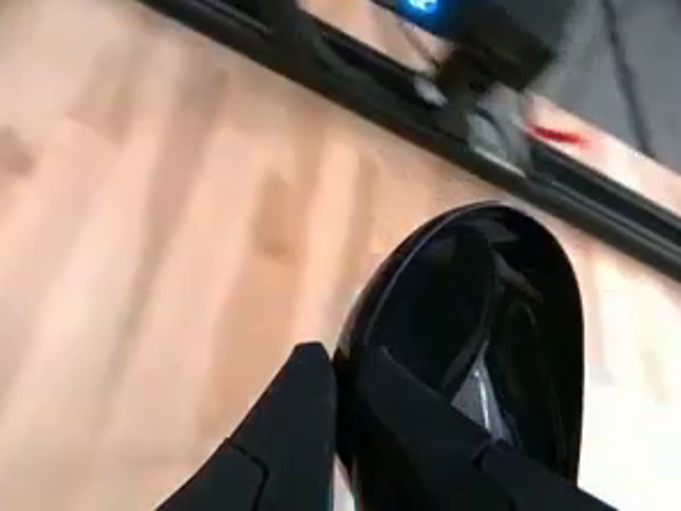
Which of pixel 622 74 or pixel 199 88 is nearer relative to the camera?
pixel 199 88

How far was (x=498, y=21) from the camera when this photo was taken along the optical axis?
55.8 centimetres

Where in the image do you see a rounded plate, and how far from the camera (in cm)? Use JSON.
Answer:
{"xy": [475, 337], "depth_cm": 14.7}

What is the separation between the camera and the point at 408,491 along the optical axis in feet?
0.239

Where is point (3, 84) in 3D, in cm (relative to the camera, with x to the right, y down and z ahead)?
(-21.0, -10.6, 45.0)

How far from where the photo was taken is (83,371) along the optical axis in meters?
0.369

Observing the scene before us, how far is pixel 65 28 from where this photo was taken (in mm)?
507

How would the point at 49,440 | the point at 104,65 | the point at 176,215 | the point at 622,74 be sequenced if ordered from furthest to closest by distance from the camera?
the point at 622,74, the point at 104,65, the point at 176,215, the point at 49,440

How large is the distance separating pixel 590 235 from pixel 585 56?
8.840ft

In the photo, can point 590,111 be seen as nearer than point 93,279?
No

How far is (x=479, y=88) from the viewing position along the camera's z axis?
2.027 feet

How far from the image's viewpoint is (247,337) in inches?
17.10

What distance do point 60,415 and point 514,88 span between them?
421 mm

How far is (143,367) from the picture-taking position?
38.9 cm

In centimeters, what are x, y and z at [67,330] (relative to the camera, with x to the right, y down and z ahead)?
(-14.1, 3.9, 37.7)

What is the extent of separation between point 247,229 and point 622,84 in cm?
301.9

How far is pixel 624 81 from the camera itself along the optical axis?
3179 mm

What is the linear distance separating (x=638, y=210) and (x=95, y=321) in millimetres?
538
